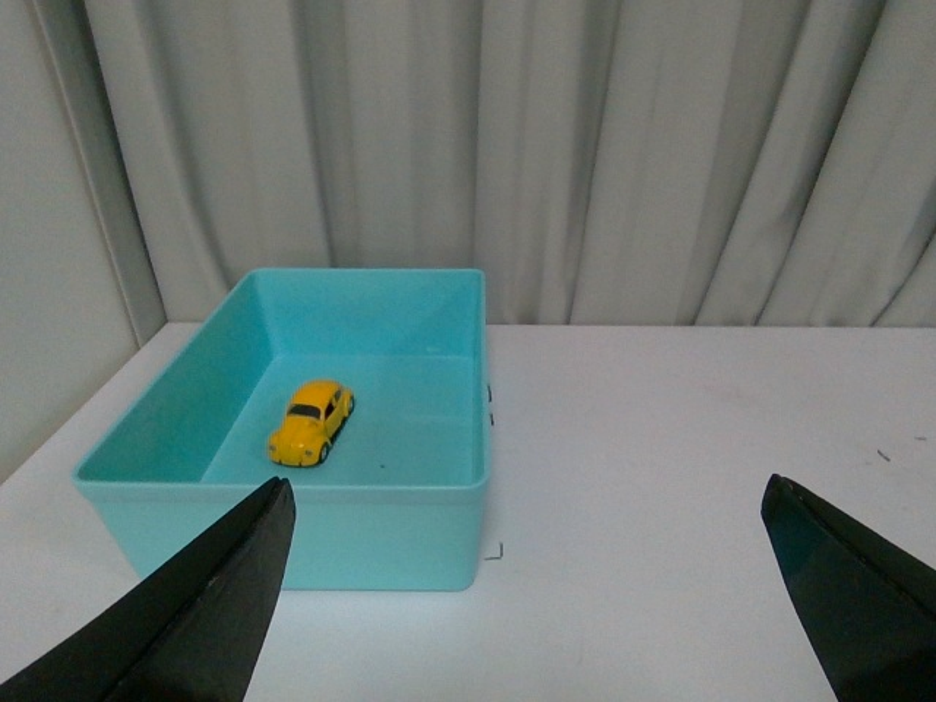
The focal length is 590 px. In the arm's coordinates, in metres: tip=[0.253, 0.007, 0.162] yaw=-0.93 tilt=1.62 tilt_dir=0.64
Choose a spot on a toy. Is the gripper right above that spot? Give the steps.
Toy: pixel (312, 421)
Spot straight below the gripper: below the picture
Error right in the picture ≈ -0.131 m
Error up in the picture ≈ 0.318 m
Picture right, in the arm's axes = (cos(yaw), sin(yaw)) = (cos(-0.93), sin(-0.93)) = (0.598, -0.802)
Picture up, in the arm's axes = (-sin(yaw), cos(yaw)) = (0.802, 0.598)
Move = error right × picture right + error up × picture up = -0.131 × (0.598, -0.802) + 0.318 × (0.802, 0.598) = (0.177, 0.295) m
Goal = tip + move = (0.253, 0.007) + (0.177, 0.295) = (0.430, 0.302) m
Length of the move = √(0.177² + 0.295²) = 0.344 m
Lined up (within 0.02 m)? 0.344 ≥ 0.02, so no
